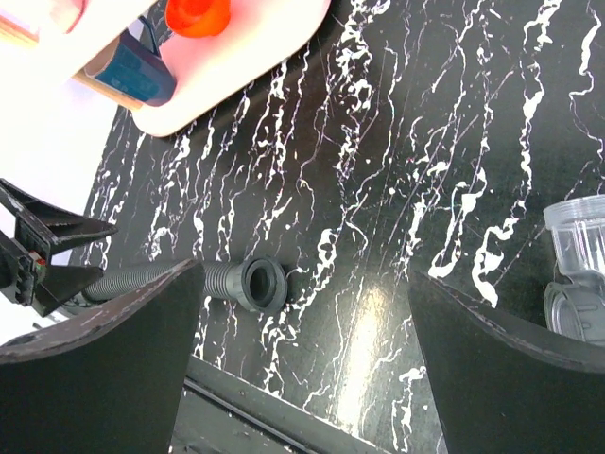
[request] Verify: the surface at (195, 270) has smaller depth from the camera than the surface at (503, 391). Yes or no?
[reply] no
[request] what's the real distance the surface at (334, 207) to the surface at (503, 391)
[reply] 366 mm
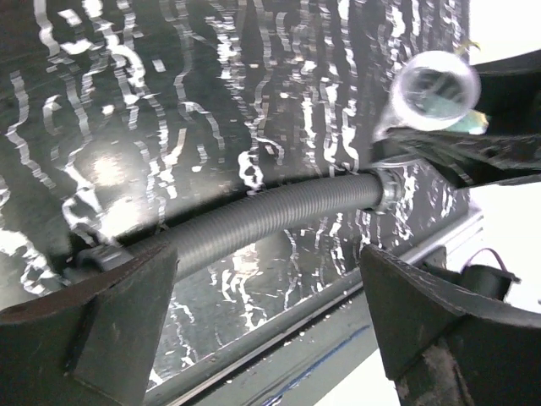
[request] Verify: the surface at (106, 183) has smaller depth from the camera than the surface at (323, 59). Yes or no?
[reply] yes
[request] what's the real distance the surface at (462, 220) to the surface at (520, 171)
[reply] 567 mm
